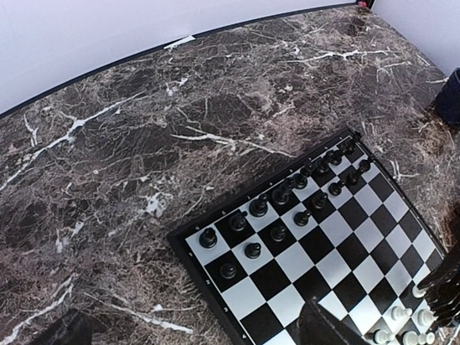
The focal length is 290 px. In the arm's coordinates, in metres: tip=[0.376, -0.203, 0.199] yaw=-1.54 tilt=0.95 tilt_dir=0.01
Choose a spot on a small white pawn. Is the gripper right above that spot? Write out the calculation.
Small white pawn: at (410, 339)
Where the gripper would land: (192, 325)
Error right in the picture ≈ 0.232 m
Error up in the picture ≈ -0.053 m
Picture right, in the arm's axes = (cos(yaw), sin(yaw)) = (cos(-1.54), sin(-1.54)) = (0.031, -1.000)
Picture up, in the arm's axes = (-sin(yaw), cos(yaw)) = (1.000, 0.031)
Move = error right × picture right + error up × picture up = 0.232 × (0.031, -1.000) + (-0.053) × (1.000, 0.031) = (-0.046, -0.234) m
Target = tip + move = (0.376, -0.203) + (-0.046, -0.234) = (0.330, -0.437) m
Length of the move = √((-0.046)² + (-0.234)²) = 0.238 m
Lined up (within 0.02 m)? 0.238 ≥ 0.02, so no
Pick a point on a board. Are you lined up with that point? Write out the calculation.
Board: at (362, 250)
Where the gripper would land: (192, 325)
Error right in the picture ≈ 0.187 m
Error up in the picture ≈ 0.059 m
Picture right, in the arm's axes = (cos(yaw), sin(yaw)) = (cos(-1.54), sin(-1.54)) = (0.031, -1.000)
Picture up, in the arm's axes = (-sin(yaw), cos(yaw)) = (1.000, 0.031)
Move = error right × picture right + error up × picture up = 0.187 × (0.031, -1.000) + 0.059 × (1.000, 0.031) = (0.065, -0.185) m
Target = tip + move = (0.376, -0.203) + (0.065, -0.185) = (0.441, -0.388) m
Length of the move = √(0.065² + (-0.185)²) = 0.196 m
Lined up (within 0.02 m)? 0.196 ≥ 0.02, so no
